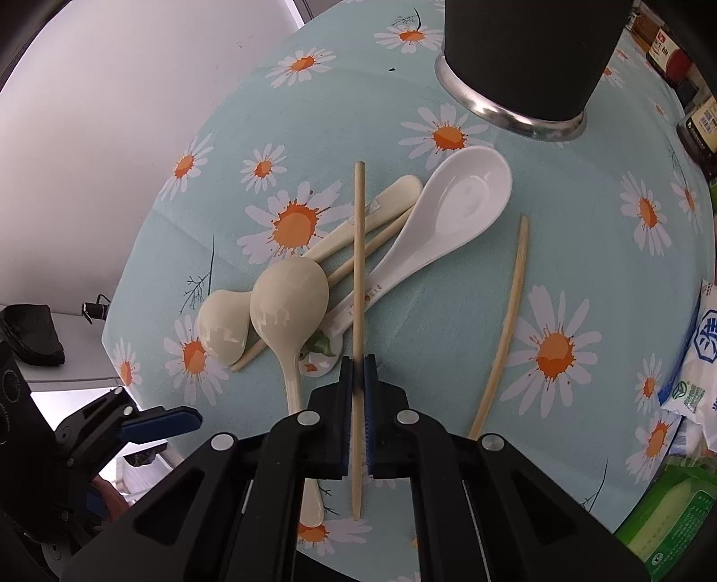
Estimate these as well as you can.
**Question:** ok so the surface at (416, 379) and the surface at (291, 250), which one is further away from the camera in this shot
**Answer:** the surface at (291, 250)

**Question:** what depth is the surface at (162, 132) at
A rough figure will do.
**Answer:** 85 centimetres

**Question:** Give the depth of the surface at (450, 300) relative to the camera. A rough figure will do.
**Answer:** 12 centimetres

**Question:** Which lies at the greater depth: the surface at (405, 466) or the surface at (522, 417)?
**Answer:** the surface at (522, 417)

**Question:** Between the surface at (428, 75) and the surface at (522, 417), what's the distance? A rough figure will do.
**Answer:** 22 centimetres

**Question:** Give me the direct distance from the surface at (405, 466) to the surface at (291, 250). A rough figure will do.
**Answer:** 12 centimetres

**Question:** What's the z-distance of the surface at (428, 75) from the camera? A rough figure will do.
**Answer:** 14 centimetres

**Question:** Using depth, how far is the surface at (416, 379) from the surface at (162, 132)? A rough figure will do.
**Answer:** 140 centimetres

